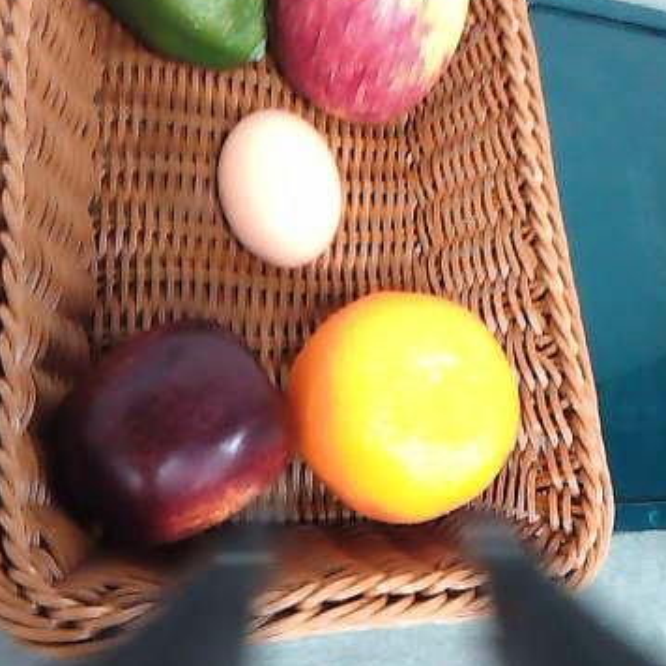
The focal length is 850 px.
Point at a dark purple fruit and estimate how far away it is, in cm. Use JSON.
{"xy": [173, 434], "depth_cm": 23.2}
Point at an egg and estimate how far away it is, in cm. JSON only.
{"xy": [275, 173], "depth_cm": 29.5}
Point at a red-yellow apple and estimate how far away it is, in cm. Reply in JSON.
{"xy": [371, 8], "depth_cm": 29.8}
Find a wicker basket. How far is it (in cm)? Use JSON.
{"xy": [105, 242], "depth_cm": 30.4}
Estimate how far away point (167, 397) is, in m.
0.234
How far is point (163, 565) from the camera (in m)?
0.250
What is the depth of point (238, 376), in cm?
24.5
